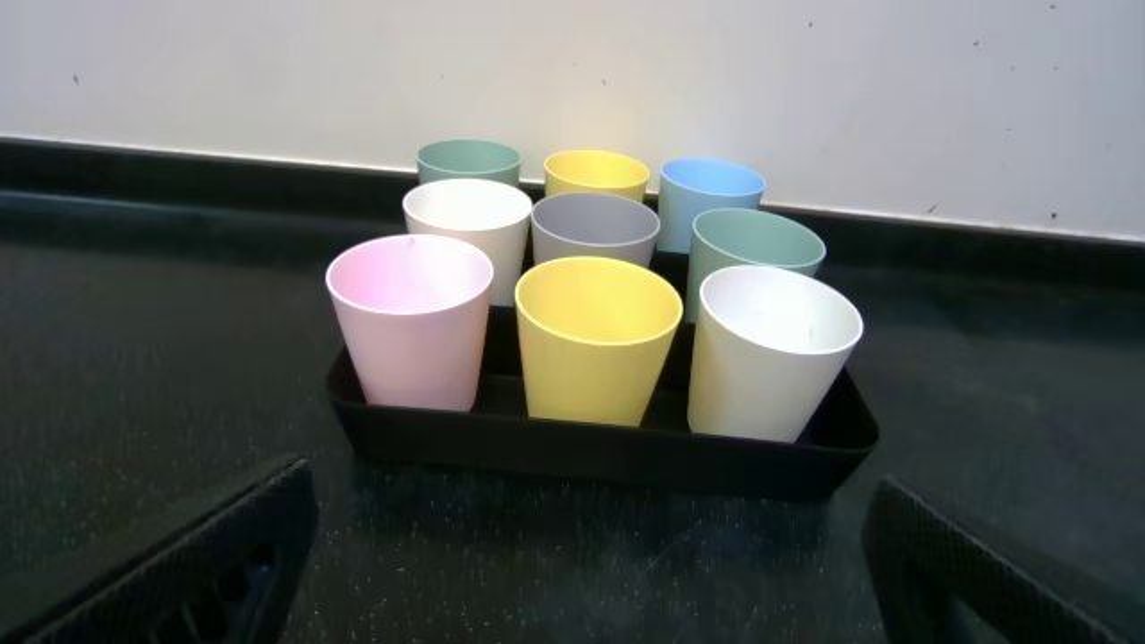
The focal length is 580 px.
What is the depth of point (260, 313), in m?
0.387
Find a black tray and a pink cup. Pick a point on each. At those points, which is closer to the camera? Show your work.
Black tray: at (591, 458), depth ≈ 26.9 cm
Pink cup: at (412, 319), depth ≈ 24.0 cm
Compare the depths: 24.0 < 26.9
Answer: pink cup
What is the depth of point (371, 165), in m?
0.496
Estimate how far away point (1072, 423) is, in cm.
35.4
